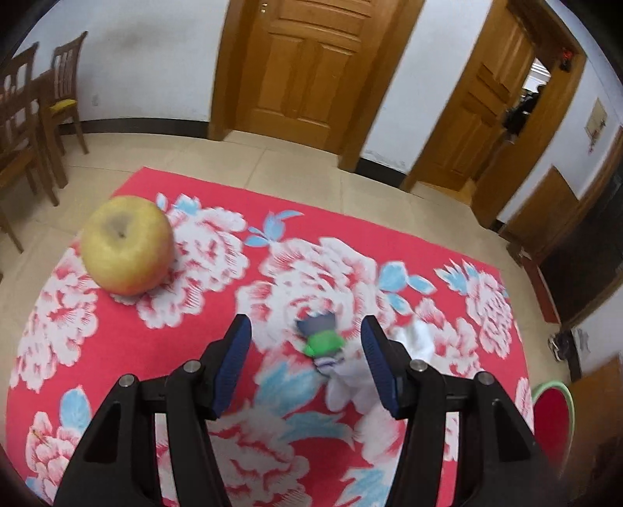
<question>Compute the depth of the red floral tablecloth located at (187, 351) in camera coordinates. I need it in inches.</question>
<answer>5.4 in</answer>
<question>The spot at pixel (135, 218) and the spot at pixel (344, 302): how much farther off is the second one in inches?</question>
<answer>2.8 in</answer>
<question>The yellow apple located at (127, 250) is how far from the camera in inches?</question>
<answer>4.4 in</answer>
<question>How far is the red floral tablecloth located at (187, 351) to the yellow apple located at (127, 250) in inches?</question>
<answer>3.0 in</answer>
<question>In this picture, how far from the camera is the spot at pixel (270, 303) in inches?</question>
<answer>6.9 in</answer>
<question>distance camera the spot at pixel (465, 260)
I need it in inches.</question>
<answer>11.3 in</answer>
